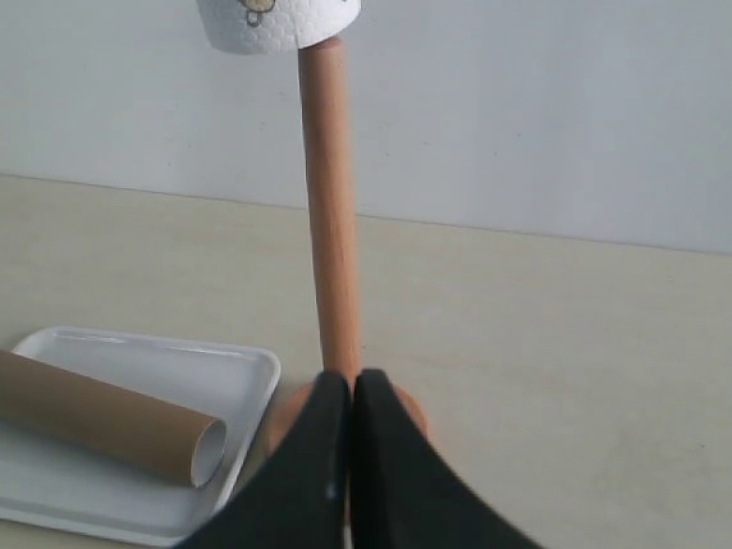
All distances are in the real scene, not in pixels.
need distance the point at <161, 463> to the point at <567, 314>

I'd say 40 cm.

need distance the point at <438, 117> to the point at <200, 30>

I'd say 29 cm.

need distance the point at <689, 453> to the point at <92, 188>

I'd say 80 cm.

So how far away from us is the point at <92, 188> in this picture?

Its depth is about 90 cm.

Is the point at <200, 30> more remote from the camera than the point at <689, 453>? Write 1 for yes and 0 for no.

1

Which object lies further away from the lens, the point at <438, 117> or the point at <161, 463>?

The point at <438, 117> is deeper.

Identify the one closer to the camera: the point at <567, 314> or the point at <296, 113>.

The point at <567, 314> sits closer.

